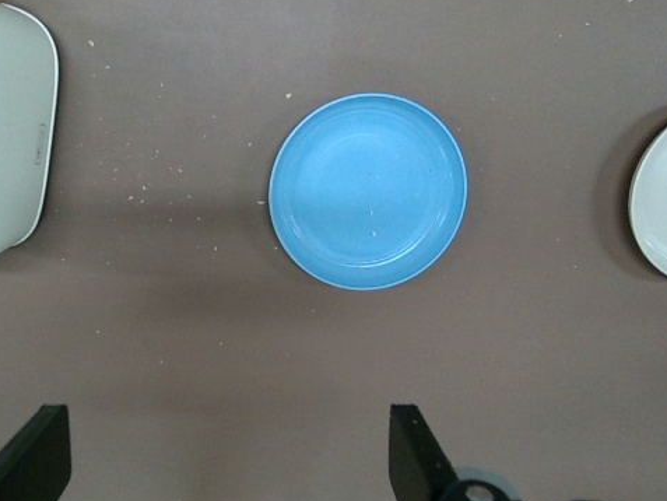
The width across the blue plate seen at <368, 177> works out to 8 in.
The blue plate seen at <368, 177> appears at a camera distance of 22 in.
